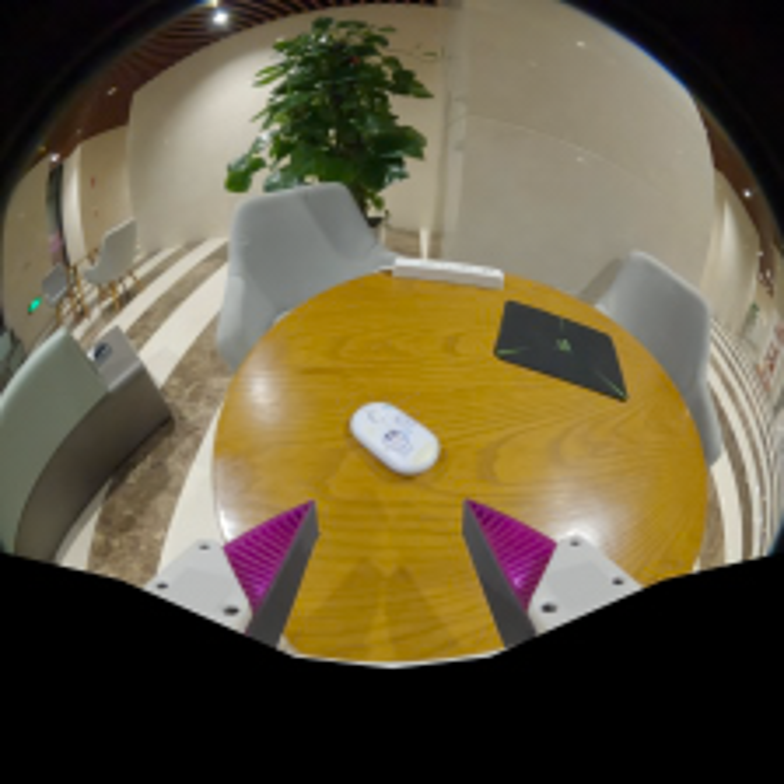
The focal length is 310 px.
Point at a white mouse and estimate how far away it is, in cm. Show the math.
Pixel: (404, 446)
Edge pixels: (376, 456), (410, 422)
Apparent span = sqrt((410 - 376)^2 + (456 - 422)^2) = 48 px
Physical span: about 5.1 cm
Depth = focal length * physical span / apparent span = 310 * 5.1 / 48 = 32.9 cm
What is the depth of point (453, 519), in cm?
27.6
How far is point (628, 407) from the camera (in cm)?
38.2
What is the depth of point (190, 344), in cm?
172.3
